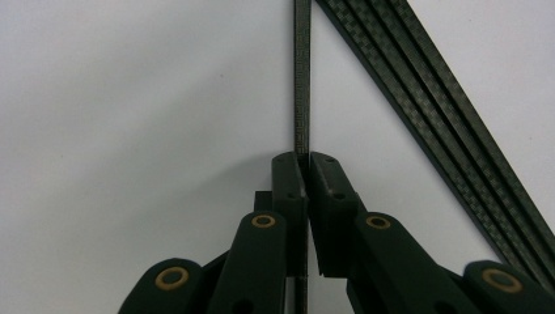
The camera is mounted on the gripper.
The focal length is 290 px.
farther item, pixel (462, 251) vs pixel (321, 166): pixel (462, 251)
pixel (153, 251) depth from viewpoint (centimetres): 11.2
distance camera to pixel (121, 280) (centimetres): 11.3
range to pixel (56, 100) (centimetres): 10.3
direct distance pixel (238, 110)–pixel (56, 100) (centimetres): 6.6
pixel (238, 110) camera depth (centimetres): 10.7
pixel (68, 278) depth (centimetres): 11.1
